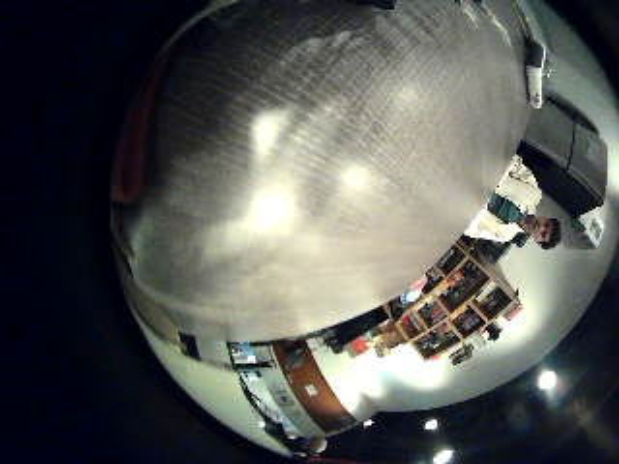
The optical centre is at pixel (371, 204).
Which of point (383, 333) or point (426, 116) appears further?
point (383, 333)

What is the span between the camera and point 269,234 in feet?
0.240

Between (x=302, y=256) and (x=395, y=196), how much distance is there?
83 millimetres

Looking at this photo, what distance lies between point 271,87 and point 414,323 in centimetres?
267.8

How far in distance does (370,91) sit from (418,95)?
0.108 feet

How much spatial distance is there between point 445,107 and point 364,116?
67mm

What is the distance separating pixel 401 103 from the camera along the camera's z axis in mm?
69

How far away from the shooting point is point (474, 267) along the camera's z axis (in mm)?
1428

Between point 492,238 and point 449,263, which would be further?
point 449,263

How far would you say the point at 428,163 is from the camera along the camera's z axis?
0.110 m

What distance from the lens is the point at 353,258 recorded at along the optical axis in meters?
0.132

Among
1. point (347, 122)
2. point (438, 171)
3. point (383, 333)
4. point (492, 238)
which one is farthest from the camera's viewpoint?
point (383, 333)

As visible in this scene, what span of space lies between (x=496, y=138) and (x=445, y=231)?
18.0 centimetres

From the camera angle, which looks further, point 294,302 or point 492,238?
point 492,238

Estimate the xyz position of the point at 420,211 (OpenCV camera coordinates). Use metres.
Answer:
(0.052, 0.008, 0.149)

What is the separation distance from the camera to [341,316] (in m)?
0.242

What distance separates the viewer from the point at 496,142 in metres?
0.170

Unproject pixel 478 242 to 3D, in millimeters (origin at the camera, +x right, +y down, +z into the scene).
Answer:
(1276, 455, 1451)

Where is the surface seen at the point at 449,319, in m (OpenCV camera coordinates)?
(0.952, 1.407, 1.323)

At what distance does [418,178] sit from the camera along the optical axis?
11.5cm

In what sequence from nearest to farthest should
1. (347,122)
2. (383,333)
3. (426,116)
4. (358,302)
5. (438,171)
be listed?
(347,122), (426,116), (438,171), (358,302), (383,333)

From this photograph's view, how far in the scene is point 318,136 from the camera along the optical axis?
5.9cm

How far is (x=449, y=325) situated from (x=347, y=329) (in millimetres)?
1634
